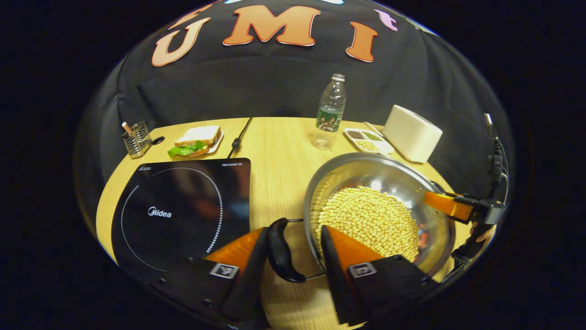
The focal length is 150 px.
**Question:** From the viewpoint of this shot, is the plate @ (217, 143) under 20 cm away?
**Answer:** No.

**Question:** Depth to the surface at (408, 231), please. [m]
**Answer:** The surface at (408, 231) sits about 0.163 m away.

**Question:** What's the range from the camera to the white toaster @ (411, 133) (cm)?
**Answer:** Close to 33.6 cm.

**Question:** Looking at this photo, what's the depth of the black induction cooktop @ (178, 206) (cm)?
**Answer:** 15.3 cm from the camera.

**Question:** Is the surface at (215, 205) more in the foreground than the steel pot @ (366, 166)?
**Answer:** Yes.

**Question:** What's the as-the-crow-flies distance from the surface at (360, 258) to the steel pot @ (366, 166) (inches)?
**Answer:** It's about 7.9 in.

